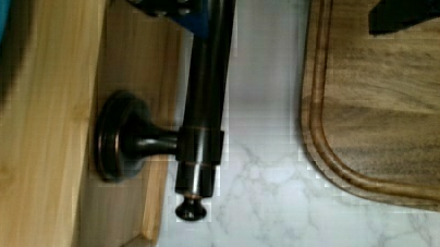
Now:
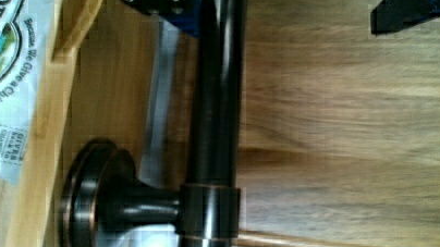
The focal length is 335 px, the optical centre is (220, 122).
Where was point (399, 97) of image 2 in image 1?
out of view
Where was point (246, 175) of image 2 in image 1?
[377, 133]
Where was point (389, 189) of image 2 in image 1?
out of view
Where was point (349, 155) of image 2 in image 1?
out of view
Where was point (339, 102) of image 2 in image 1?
out of view
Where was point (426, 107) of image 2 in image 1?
out of view
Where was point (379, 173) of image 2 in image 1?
out of view
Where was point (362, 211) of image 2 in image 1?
out of view
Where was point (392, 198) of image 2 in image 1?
out of view
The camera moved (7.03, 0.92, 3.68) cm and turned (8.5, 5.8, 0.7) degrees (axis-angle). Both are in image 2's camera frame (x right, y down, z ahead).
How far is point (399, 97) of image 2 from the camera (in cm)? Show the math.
Same point in image 1: out of view, so can't triangulate
Depth ≈ 21.2 cm
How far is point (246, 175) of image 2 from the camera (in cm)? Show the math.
Same point in image 1: (377, 133)
Lens distortion: small
With the camera's turn undone = (377, 133) rotated by (-8.5, -5.8, -0.7) degrees = (340, 180)
Disparity in x = 340 - 246 = 94 px
Pixels from centre = 340 - 220 = 120 px
Depth = (focal length * move right - pixels from centre * move ahead) / disparity = (335 * 7.03 - 120 * 3.68) / 94 = (2355.05 - 441.6) / 94 = 1913.45 / 94 = 20.4 cm
